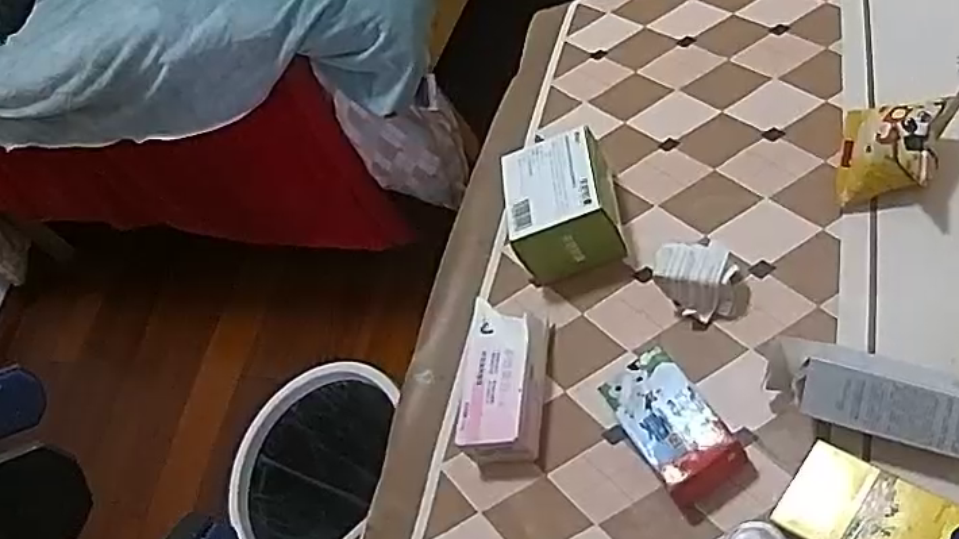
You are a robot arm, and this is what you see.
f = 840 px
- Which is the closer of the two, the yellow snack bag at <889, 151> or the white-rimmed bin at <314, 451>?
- The yellow snack bag is the nearer one.
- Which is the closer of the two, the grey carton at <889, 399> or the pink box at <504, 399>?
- The grey carton is the nearer one.
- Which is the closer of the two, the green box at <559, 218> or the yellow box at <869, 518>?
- The yellow box is the nearer one.
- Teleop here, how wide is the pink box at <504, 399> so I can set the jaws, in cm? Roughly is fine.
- Just about 5 cm.
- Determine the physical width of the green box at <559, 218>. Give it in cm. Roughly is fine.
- I'd put it at 8 cm.
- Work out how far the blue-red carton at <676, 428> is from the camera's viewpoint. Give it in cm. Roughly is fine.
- It's about 47 cm away.
